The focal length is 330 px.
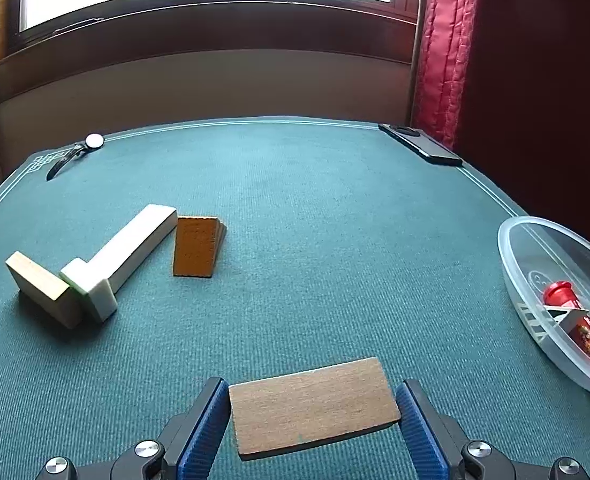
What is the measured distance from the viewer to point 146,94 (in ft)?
2.039

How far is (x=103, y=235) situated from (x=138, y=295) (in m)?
0.094

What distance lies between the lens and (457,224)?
1.041ft

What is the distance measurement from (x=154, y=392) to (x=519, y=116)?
0.714 metres

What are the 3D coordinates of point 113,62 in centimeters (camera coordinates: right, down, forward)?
(-39.1, -40.4, 56.3)

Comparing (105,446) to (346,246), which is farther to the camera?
(346,246)

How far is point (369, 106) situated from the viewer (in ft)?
2.398

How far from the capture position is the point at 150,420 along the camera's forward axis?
0.137 m

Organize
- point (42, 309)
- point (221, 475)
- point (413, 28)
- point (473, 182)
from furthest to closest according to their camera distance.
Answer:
point (413, 28) > point (473, 182) > point (42, 309) > point (221, 475)

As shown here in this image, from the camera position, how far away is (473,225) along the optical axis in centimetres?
32.1

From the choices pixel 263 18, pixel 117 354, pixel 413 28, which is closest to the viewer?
pixel 117 354

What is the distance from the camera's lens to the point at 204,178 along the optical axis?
34.4 centimetres

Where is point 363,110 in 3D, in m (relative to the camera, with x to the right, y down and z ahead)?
(0.156, -0.314, 0.734)

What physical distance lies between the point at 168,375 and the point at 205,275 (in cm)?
8.0

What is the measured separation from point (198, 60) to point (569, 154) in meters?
0.830

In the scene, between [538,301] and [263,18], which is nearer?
[538,301]

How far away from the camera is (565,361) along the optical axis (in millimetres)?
156

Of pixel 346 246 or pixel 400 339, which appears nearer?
pixel 400 339

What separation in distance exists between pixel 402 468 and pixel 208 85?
72.7cm

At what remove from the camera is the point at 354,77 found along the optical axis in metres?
0.689

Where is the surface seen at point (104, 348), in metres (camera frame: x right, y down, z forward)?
(-0.118, 0.061, 0.169)

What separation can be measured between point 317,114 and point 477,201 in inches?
18.09

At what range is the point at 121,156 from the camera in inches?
15.99
